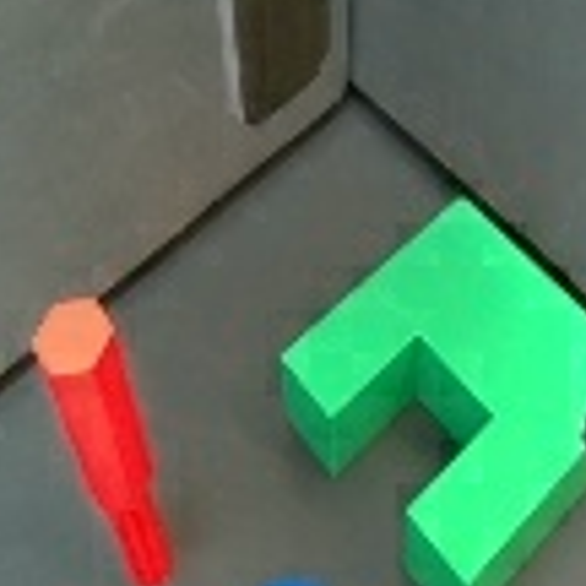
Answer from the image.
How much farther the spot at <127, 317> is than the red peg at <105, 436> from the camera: thirteen centimetres.
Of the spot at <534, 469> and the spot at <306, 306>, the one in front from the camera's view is the spot at <534, 469>.
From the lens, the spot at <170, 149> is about forty centimetres away.
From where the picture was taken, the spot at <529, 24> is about thirty-nine centimetres away.
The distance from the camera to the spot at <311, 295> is thirty-eight centimetres.
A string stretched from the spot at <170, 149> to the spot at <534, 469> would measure twenty centimetres.
